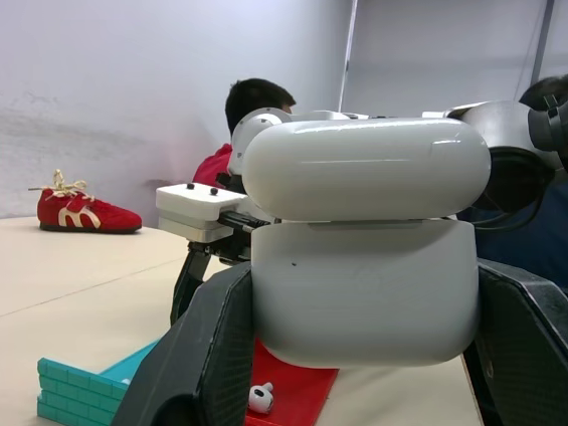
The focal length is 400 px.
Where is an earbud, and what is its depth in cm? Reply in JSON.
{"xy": [260, 397], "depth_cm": 24.6}
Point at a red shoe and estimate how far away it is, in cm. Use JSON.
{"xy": [66, 210], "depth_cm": 71.3}
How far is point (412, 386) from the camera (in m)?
0.322
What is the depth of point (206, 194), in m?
0.261
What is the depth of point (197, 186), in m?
0.278
